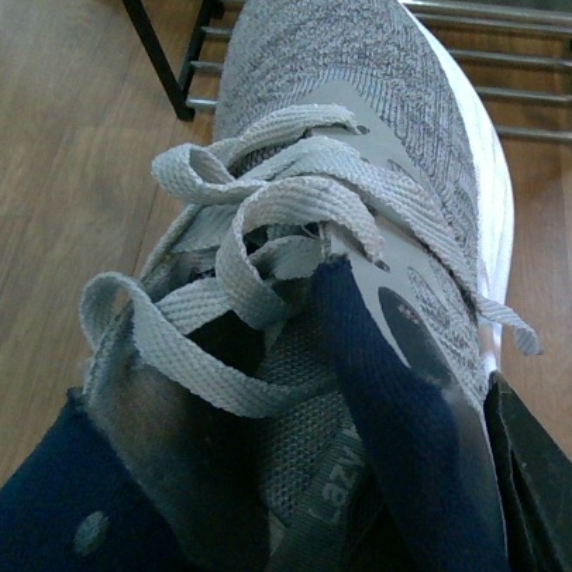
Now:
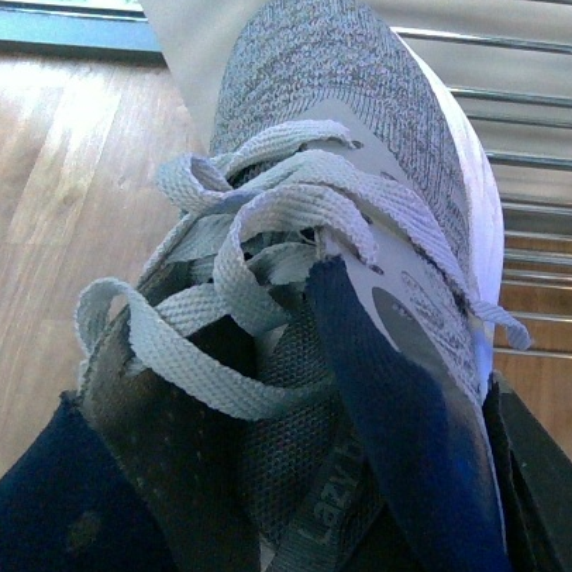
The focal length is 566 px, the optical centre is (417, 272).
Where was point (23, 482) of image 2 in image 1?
on the gripper
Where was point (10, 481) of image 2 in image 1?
on the gripper
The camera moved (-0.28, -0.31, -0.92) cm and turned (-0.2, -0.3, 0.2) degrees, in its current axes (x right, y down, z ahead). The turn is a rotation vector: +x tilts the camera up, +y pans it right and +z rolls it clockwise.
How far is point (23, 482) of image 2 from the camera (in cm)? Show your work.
Match in image 1: it moves with the camera, so can't triangulate
Depth by eye ≈ 6.2 cm
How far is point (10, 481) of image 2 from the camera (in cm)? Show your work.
Match in image 1: it moves with the camera, so can't triangulate
Depth by eye ≈ 6.3 cm
